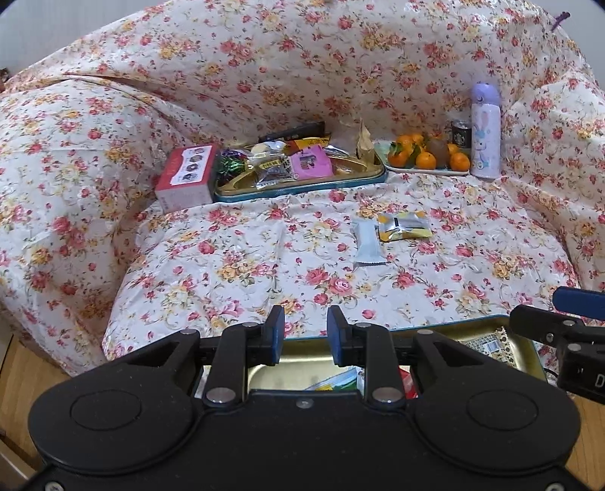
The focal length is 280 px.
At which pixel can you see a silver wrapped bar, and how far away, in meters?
(367, 246), 0.353 meters

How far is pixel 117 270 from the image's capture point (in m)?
0.393

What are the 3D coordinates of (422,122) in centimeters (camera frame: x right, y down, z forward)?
(26.0, -27.6, 54.6)

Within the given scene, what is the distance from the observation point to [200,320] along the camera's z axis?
311 millimetres

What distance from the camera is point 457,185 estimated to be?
1.467ft

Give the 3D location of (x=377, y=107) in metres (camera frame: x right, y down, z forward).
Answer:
(0.152, -0.292, 0.529)

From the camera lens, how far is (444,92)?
1.548ft

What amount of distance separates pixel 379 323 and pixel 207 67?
51.3 centimetres

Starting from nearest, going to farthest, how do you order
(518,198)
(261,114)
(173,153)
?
(518,198) < (173,153) < (261,114)

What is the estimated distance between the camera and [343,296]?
0.326m

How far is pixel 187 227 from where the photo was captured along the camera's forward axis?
44.6cm

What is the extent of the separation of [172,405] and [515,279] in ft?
1.337

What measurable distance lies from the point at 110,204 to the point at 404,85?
575 mm

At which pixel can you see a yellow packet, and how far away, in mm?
(405, 226), 379 mm

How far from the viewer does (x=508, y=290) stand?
299 millimetres

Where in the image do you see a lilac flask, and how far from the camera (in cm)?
(485, 130), 43.4 cm

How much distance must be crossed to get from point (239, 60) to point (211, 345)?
0.513 m

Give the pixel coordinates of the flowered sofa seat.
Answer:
(227, 272)

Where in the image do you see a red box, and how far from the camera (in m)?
(185, 178), 0.446 m

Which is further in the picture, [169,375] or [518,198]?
[518,198]

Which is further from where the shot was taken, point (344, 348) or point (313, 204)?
point (313, 204)

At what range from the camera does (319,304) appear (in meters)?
0.321
